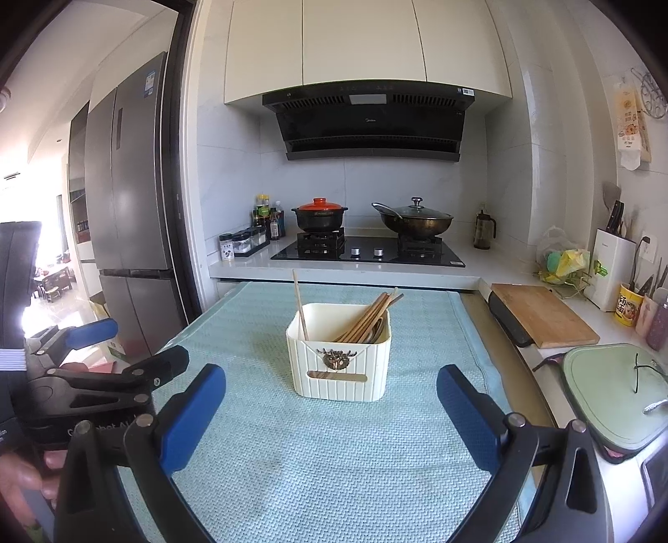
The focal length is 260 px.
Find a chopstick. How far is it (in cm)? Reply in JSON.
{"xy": [302, 323], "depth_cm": 45.8}
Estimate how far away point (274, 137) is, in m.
1.260
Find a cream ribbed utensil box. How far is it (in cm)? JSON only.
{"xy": [360, 381], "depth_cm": 39.2}
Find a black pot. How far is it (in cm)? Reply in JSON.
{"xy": [314, 221], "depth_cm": 106.9}
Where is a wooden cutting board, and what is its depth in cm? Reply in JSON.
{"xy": [539, 321], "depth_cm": 44.4}
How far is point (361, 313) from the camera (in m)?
0.480
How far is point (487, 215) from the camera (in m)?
1.059
